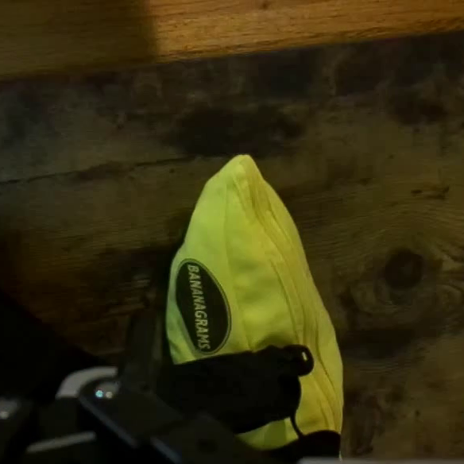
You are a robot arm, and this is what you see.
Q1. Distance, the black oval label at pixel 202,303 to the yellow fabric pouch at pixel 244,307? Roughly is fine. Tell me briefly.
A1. Roughly 2 cm in a straight line.

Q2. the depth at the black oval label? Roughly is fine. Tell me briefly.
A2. I'd estimate 29 cm.

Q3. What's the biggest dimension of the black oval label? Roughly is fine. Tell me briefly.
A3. I'd say 5 cm.

